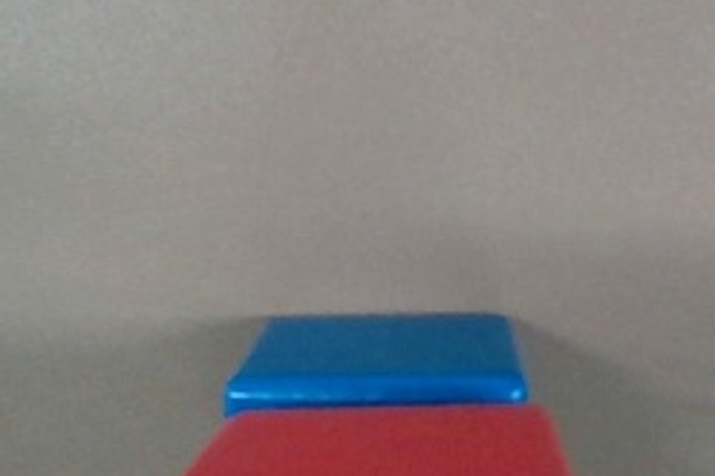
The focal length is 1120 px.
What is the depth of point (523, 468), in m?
0.140
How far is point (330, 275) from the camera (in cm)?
22.5
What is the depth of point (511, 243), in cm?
22.5
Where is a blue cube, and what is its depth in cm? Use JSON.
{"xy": [436, 356], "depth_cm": 19.2}
